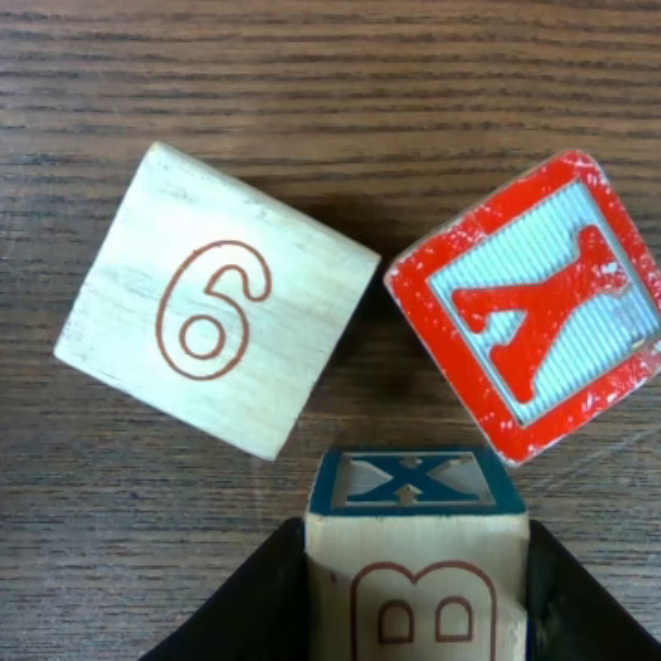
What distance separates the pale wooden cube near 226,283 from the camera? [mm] 72 millimeters.
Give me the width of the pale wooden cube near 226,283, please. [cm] 3.0 centimeters.
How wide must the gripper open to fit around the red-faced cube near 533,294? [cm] 3.0 centimeters.
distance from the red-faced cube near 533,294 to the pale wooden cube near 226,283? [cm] 3.7 centimeters.
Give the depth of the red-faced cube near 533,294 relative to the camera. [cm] 7.4 centimeters.
